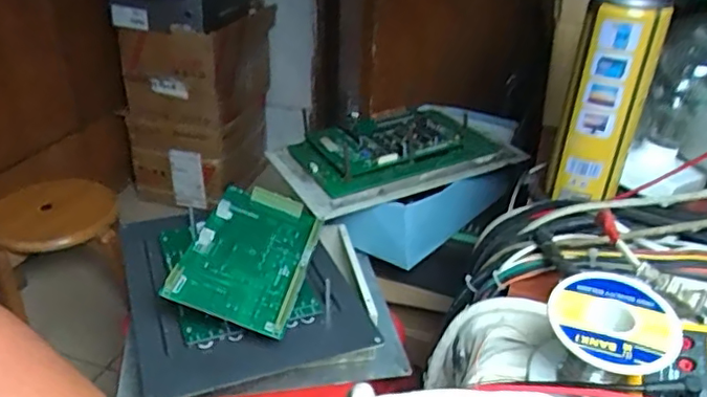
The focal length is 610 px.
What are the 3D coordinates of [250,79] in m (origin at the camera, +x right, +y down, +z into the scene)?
(-0.267, -0.309, 1.581)

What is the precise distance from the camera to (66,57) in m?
1.407

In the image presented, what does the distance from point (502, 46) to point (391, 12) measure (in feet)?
0.725

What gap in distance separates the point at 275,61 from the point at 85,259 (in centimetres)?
85.5

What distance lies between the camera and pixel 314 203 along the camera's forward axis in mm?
756

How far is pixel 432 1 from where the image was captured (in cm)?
108.5

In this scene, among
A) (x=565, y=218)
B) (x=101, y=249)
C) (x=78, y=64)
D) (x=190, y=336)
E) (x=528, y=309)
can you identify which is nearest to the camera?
(x=528, y=309)

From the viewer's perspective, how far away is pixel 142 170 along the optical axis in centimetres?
168.0

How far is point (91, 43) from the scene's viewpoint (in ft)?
4.687

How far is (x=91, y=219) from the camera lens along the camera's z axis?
1193 millimetres

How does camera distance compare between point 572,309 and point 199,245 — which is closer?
point 572,309

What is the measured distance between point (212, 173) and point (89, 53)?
409 mm

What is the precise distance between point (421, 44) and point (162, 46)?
0.611m

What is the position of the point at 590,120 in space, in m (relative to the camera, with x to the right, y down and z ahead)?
(0.208, -0.068, 0.546)

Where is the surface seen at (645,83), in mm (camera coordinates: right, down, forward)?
(256, -101, 547)

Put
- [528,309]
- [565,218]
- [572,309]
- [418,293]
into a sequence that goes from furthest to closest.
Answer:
[418,293]
[565,218]
[528,309]
[572,309]

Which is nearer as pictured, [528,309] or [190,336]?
[528,309]

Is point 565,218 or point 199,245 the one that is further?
point 199,245

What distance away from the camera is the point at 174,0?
131.9cm

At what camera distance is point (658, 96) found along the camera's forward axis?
0.634 m

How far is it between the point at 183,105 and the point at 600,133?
116.7cm

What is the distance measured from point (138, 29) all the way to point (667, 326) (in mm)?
1344

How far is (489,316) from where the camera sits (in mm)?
435
